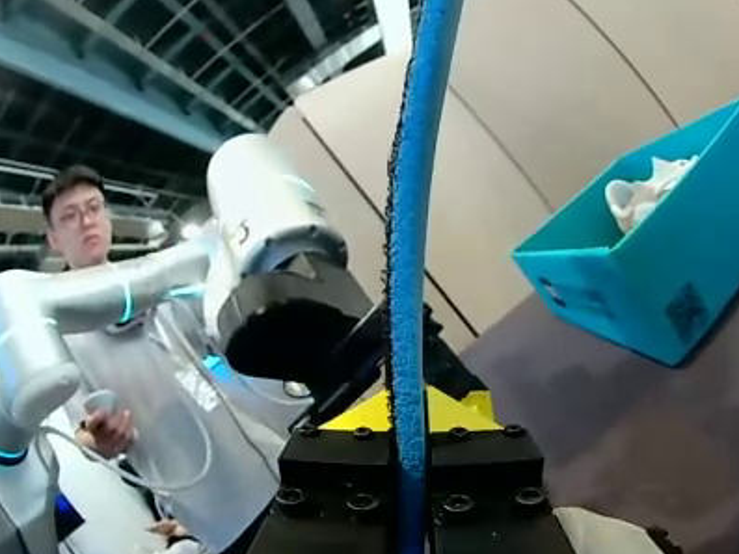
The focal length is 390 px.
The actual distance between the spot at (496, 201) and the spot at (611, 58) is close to 0.9 meters.
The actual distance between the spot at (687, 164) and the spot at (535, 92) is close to 1.5 meters.
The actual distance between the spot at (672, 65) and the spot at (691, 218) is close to 1.8 meters.
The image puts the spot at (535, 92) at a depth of 1.6 meters.
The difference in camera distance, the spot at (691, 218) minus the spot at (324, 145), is -1.4 meters.
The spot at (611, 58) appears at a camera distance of 1.4 meters.
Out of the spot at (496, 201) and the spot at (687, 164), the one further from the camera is the spot at (496, 201).
